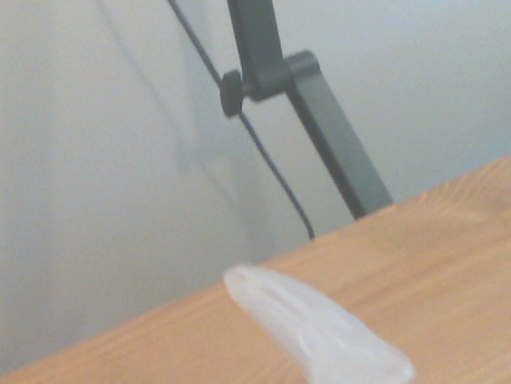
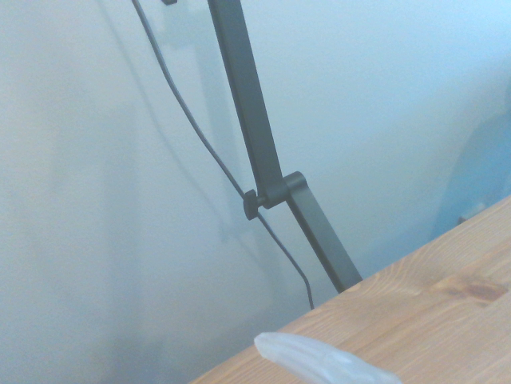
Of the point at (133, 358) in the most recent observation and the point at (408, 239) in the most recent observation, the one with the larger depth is the point at (408, 239) in the most recent observation.
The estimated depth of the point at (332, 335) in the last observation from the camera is 0.433 m.
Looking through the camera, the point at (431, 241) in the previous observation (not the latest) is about 0.477 m away.
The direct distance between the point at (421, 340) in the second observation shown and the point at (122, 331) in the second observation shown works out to 0.500 m.
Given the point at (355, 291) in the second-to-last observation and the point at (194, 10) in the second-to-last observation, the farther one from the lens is the point at (194, 10) in the second-to-last observation.
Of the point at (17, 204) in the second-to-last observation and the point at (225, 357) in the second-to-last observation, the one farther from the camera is the point at (17, 204) in the second-to-last observation.
